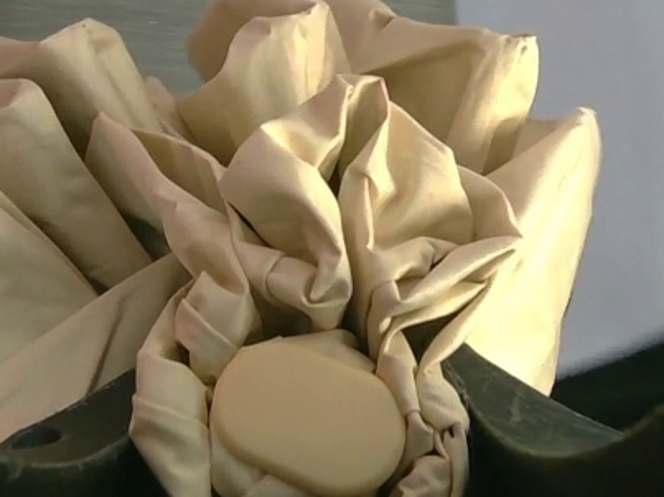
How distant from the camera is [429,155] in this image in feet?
0.34

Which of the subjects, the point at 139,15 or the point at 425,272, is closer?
the point at 425,272

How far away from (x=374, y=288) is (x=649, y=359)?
173mm

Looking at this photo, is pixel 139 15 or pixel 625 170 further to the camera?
pixel 625 170

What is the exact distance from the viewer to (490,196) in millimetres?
110

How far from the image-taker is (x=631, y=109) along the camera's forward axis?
67.5 cm

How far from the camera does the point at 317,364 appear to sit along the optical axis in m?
0.09

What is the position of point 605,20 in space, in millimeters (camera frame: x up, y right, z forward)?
(242, 291, 676)

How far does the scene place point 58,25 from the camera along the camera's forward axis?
1.273ft

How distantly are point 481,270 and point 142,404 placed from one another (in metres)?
0.05

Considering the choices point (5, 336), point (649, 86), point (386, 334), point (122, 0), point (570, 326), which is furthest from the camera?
point (570, 326)

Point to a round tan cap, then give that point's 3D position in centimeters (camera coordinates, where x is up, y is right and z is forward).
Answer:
(305, 425), at (-2.2, -0.3, 8.1)

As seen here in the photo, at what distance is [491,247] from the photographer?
10.2cm

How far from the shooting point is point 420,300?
93mm

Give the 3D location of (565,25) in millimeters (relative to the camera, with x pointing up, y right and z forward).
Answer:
(246, 258, 703)

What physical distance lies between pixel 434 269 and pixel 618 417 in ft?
0.51

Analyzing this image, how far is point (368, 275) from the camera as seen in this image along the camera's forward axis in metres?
0.09
